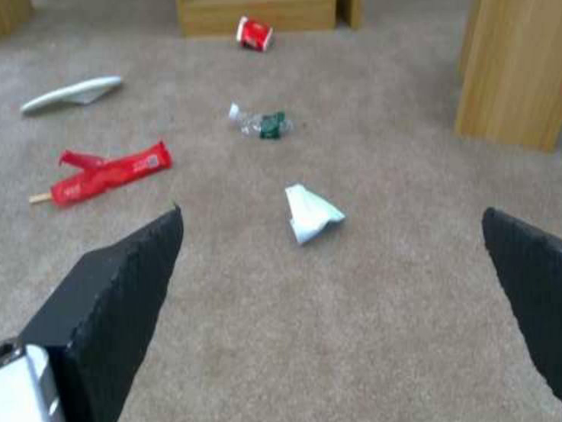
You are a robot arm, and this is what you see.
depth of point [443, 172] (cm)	83
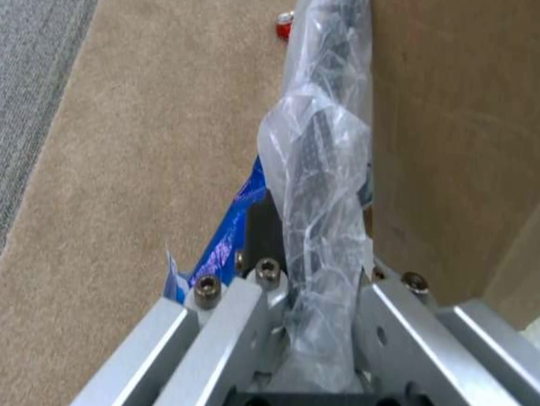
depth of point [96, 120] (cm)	48
